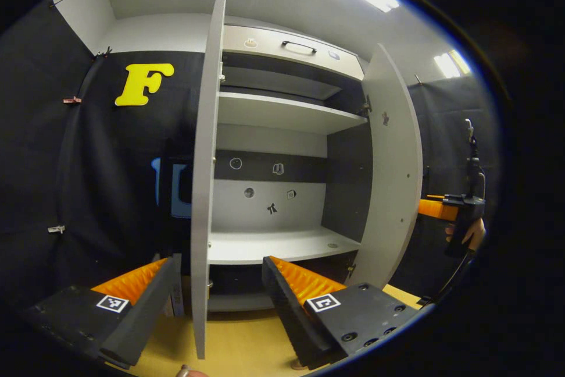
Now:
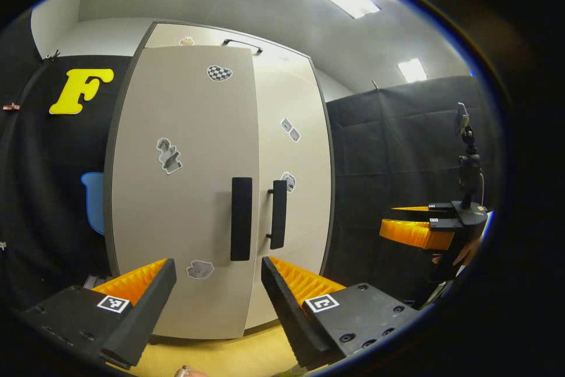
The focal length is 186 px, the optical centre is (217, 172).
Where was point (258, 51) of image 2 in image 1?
[313, 51]
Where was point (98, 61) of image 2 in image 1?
[154, 57]
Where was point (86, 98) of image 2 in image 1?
[151, 90]
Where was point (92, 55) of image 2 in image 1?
[145, 51]
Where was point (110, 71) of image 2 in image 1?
[169, 65]
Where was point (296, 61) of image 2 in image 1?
[346, 59]
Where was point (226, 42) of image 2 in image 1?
[284, 43]
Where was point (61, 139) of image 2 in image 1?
[129, 128]
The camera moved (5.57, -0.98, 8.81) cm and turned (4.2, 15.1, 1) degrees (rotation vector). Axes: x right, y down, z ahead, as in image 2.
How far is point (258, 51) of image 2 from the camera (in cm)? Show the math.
In image 1: (313, 51)
Lens distortion: too large to triangulate
Depth by eye ≈ 42.1 cm
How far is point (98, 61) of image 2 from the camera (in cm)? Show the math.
In image 1: (154, 57)
Lens distortion: too large to triangulate
Depth by eye ≈ 64.1 cm
